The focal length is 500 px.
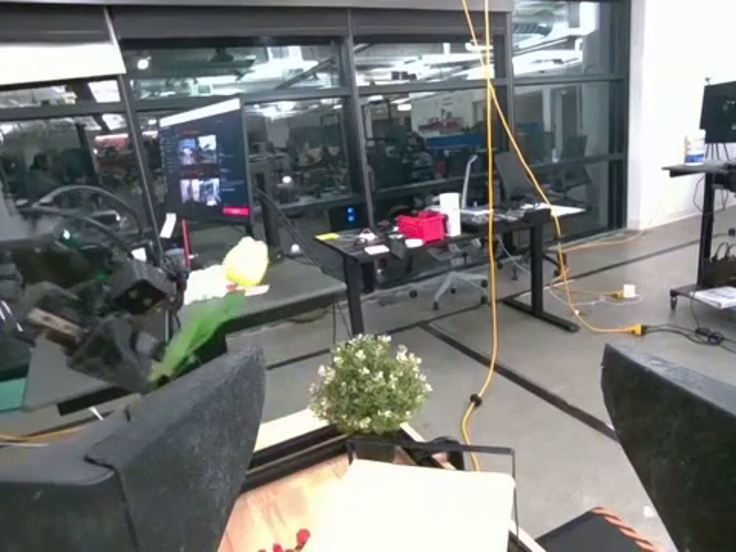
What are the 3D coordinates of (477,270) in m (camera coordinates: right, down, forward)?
(0.924, -0.046, 4.107)

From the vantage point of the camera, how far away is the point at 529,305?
3502 mm

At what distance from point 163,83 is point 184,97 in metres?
0.15

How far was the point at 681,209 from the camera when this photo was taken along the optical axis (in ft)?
17.28

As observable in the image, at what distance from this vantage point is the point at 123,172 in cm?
338.3

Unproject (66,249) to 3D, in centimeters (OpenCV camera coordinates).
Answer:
(-30.2, -2.7, 51.0)

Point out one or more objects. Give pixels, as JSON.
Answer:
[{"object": "tulip", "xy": [246, 264]}]

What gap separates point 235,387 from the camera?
3.58 inches

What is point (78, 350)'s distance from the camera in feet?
1.51

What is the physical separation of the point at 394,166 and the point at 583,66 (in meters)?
2.47

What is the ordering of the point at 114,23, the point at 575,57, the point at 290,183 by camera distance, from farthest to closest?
1. the point at 575,57
2. the point at 290,183
3. the point at 114,23

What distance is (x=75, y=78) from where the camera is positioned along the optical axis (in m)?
3.01

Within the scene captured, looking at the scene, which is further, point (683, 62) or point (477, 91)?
point (683, 62)

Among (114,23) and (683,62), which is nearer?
(114,23)

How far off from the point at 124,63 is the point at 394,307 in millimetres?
2461

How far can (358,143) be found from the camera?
12.129 ft

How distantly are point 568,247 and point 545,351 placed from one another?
238.1 centimetres

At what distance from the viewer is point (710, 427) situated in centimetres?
7.2
